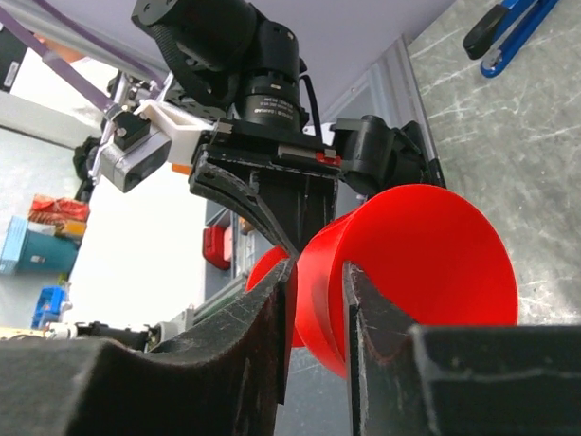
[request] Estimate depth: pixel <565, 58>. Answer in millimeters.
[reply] 432 mm
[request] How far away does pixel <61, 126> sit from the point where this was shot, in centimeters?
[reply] 315.1 cm
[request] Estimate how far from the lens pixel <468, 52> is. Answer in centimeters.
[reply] 48.9 cm
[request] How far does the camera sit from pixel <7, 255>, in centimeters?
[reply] 250.2 cm
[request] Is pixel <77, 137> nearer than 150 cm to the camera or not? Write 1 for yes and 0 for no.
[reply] 0
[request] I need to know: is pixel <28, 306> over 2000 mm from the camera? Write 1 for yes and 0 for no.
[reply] 1
